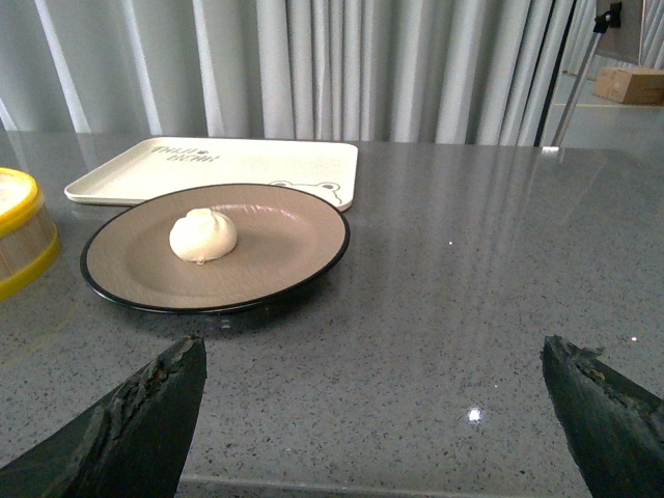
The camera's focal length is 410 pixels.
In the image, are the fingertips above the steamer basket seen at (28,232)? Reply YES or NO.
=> NO
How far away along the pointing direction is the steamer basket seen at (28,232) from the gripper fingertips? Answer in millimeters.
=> Around 258 mm
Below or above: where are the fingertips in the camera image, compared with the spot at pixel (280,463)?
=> Above
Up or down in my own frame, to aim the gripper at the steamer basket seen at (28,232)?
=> Down
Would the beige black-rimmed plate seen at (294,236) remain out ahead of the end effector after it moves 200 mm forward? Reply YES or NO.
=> YES
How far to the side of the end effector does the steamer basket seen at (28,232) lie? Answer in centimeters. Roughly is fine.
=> 29 cm to the left
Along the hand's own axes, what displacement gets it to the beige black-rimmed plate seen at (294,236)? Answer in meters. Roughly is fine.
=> 0.05 m to the left, 0.12 m down and 0.28 m forward
